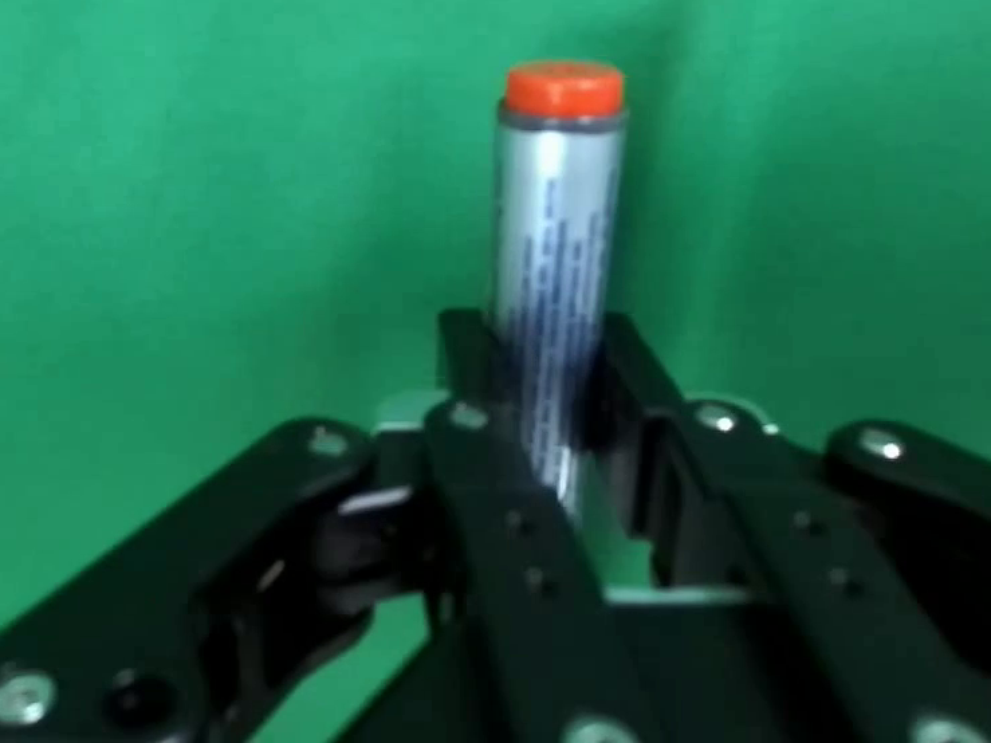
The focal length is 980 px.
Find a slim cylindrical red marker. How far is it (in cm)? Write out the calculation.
Position in the image: (557, 232)
Opposite edges: (493, 284), (605, 289)
Size in the image = sqrt((605 - 493)^2 + (289 - 284)^2) = 112 px
Actual size: about 1.7 cm
Distance = focal length * actual size / size in the image = 980 * 1.7 / 112 = 14.9 cm
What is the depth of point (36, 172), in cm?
19.0
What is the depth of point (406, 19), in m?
0.181
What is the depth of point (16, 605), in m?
0.228
